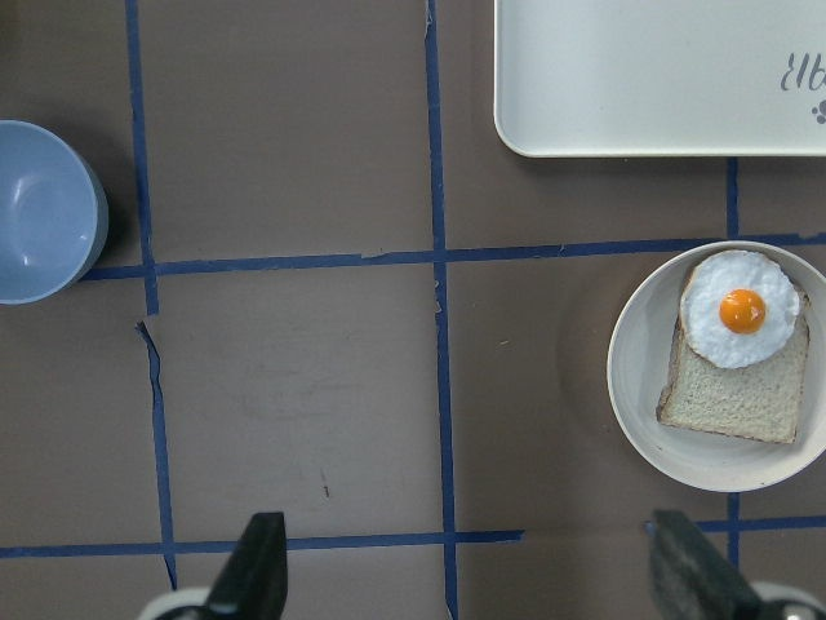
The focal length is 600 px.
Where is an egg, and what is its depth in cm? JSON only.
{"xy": [738, 302], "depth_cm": 45.8}
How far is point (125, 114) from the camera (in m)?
0.48
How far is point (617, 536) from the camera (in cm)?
50.6
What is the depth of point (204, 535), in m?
0.51
